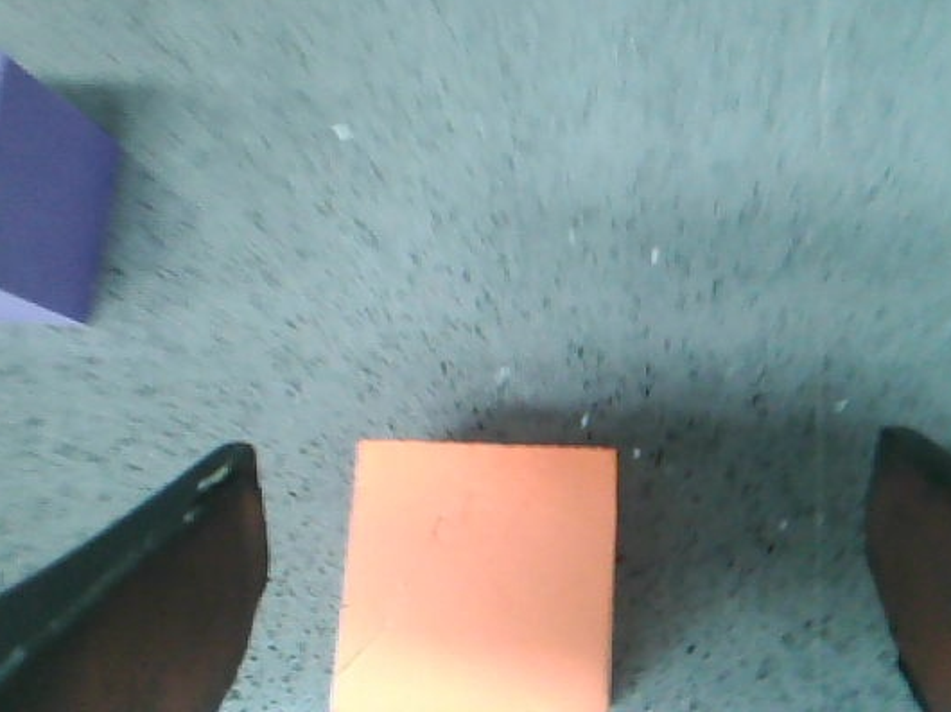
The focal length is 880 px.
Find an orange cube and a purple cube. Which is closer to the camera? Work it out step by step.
Orange cube: at (481, 571), depth ~ 19.0 cm
Purple cube: at (45, 210), depth ~ 24.9 cm
Depths: 19.0 < 24.9
Closer: orange cube
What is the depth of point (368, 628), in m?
0.19
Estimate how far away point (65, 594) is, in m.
0.08
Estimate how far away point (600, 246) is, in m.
0.27
